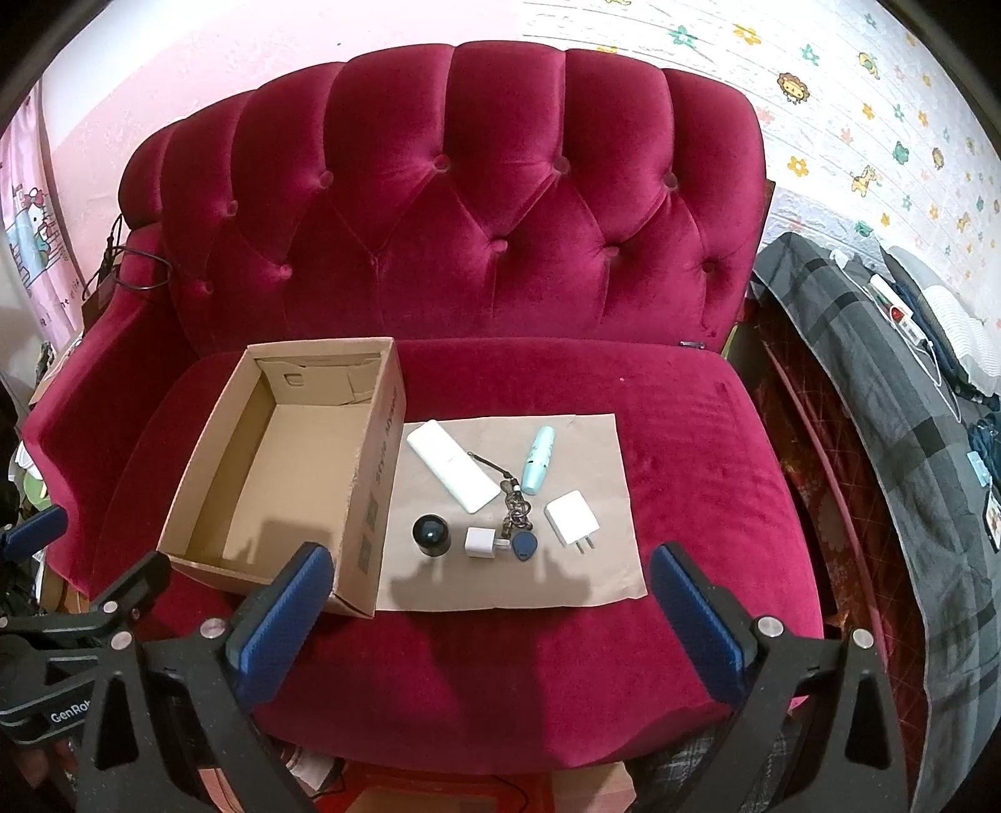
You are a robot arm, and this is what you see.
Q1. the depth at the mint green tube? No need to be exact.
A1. 45 centimetres.

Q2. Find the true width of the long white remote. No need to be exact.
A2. 5 centimetres.

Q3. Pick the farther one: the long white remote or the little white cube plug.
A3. The long white remote.

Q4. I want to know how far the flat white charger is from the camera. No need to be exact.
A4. 41 centimetres.

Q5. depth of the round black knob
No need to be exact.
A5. 38 centimetres.

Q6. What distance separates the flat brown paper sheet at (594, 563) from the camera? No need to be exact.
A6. 39 centimetres.

